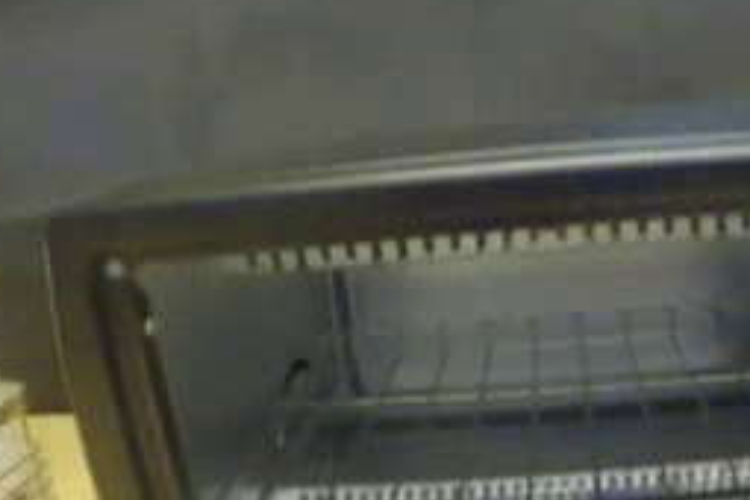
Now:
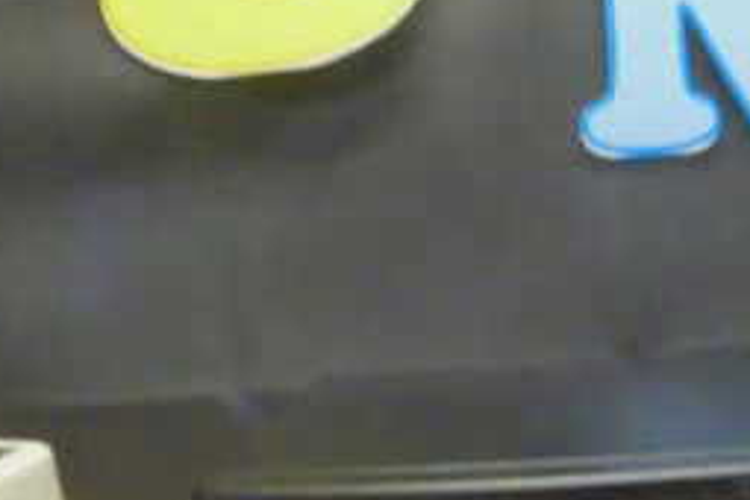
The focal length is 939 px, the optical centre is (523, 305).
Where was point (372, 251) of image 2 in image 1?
[343, 33]
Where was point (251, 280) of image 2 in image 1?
[206, 74]
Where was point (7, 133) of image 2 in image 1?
out of view
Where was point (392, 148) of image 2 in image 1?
out of view
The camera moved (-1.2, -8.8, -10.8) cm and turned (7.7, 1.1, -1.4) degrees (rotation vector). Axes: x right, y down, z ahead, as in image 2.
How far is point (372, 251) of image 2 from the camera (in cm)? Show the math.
Match in image 1: (343, 33)
Lens distortion: too large to triangulate
Estimated depth: about 77.9 cm
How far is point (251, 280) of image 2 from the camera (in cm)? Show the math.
Match in image 1: (206, 74)
Lens distortion: too large to triangulate
Estimated depth: about 77.0 cm
